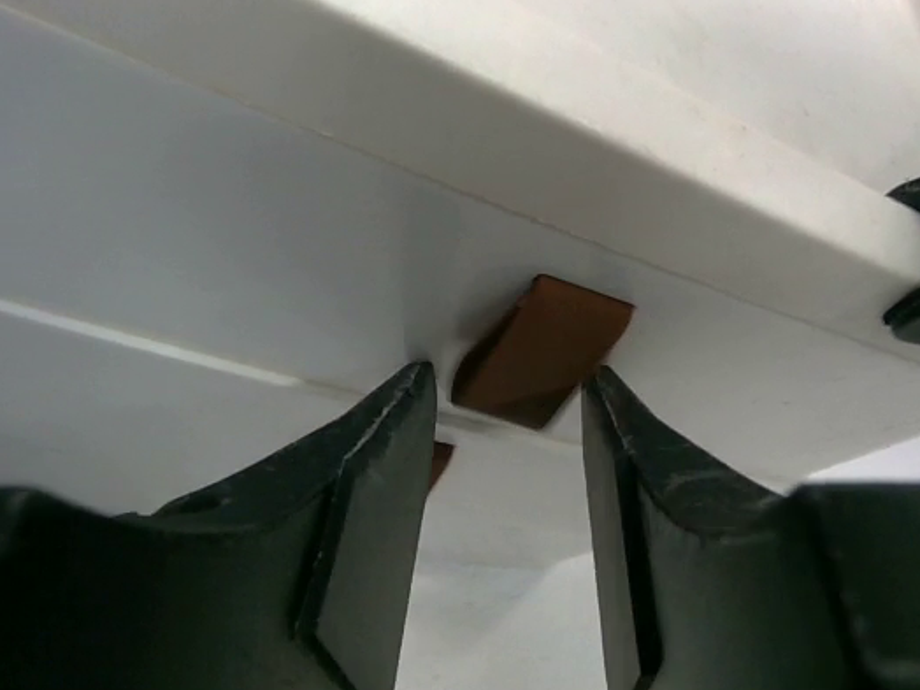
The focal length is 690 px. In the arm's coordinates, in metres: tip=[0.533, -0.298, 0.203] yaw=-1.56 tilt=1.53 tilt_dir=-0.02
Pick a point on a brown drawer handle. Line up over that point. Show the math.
Brown drawer handle: at (541, 352)
Spot straight below the gripper: (506, 379)
Gap right in the image ≈ -0.004 m
Gap up in the image ≈ -0.006 m, after correcting for the viewing angle (in raw pixels, the point is above the landing spot)
Image right, in the arm's axes = (cos(yaw), sin(yaw)) = (cos(-1.56), sin(-1.56)) = (0.011, -1.000)
Image up, in the arm's axes = (-sin(yaw), cos(yaw)) = (1.000, 0.011)
Move = gap right · image right + gap up · image up = -0.004 · (0.011, -1.000) + (-0.006) · (1.000, 0.011) = (-0.006, 0.004) m
Target = tip + move = (0.533, -0.298) + (-0.006, 0.004) = (0.527, -0.294) m
Length of the move = √((-0.006)² + 0.004²) = 0.007 m
Lined up before moving (within 0.02 m)? 0.007 < 0.02, so yes
